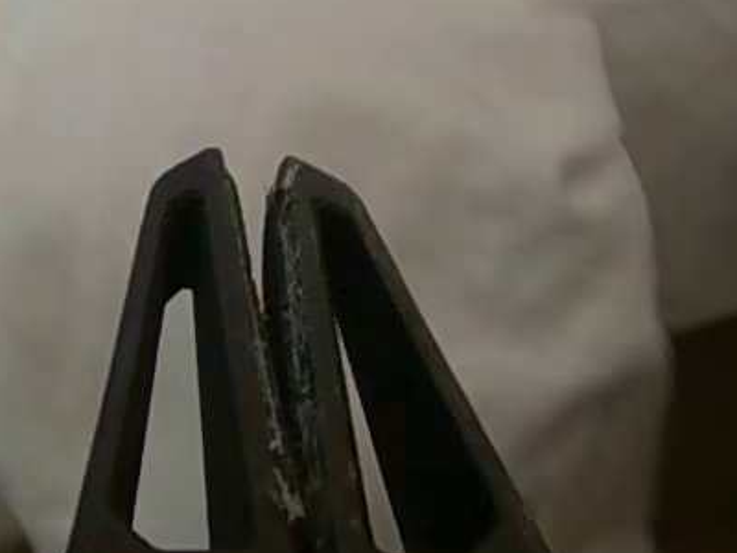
**If I'm looking through this camera, how far away is the surface at <128, 19>?**
0.542 m.

**How far is the surface at <691, 139> from me, looking through this camera?**
0.691 m.

**Work out how much farther the surface at <701, 255> lies from the camera than the surface at <444, 28> does.**
0.180 m.

